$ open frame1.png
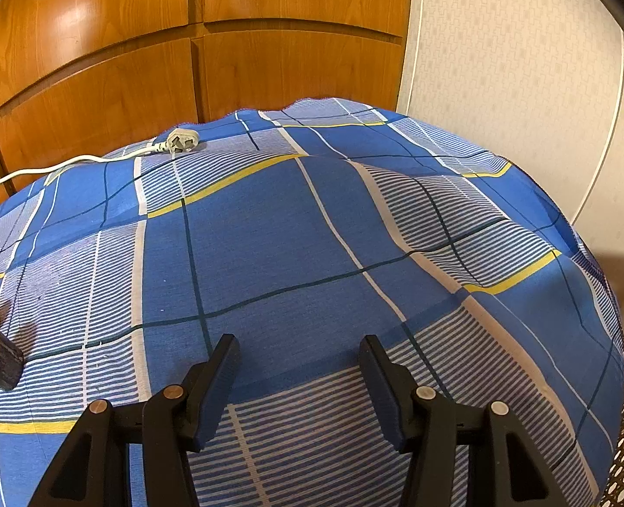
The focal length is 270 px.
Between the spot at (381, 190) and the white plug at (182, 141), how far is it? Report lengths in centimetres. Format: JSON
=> {"answer_cm": 22.0}
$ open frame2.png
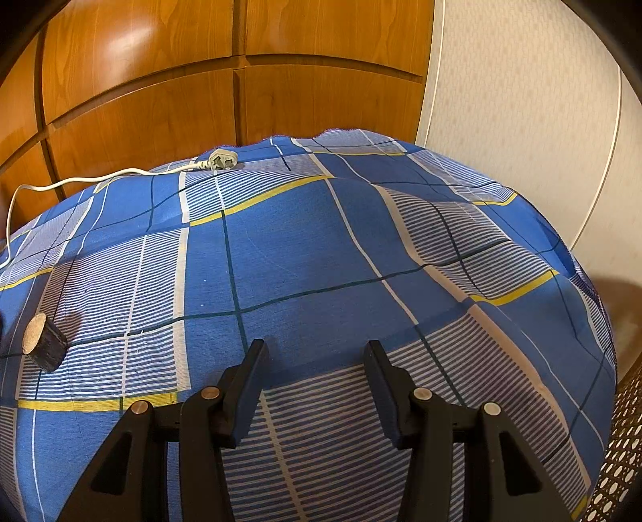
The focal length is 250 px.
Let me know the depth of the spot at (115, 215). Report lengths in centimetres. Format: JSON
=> {"answer_cm": 21.2}
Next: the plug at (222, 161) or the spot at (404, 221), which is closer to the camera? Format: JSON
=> {"answer": "spot at (404, 221)"}
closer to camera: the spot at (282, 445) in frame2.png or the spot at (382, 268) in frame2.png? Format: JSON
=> {"answer": "spot at (282, 445) in frame2.png"}
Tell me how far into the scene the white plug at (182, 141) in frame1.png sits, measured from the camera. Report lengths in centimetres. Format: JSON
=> {"answer_cm": 25.5}
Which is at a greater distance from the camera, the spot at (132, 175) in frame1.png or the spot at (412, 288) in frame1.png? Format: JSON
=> {"answer": "spot at (132, 175) in frame1.png"}
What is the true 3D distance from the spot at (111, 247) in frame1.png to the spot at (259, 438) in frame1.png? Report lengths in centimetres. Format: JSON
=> {"answer_cm": 16.8}
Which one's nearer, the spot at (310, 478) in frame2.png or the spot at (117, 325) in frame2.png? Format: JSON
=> {"answer": "spot at (310, 478) in frame2.png"}
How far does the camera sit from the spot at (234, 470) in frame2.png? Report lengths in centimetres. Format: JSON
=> {"answer_cm": 7.8}
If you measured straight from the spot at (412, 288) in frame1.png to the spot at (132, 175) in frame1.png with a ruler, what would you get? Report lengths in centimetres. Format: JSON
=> {"answer_cm": 24.9}
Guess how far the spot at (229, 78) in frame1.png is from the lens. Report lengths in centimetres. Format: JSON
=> {"answer_cm": 33.4}
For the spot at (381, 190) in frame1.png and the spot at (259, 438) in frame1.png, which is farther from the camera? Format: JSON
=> {"answer": "spot at (381, 190) in frame1.png"}
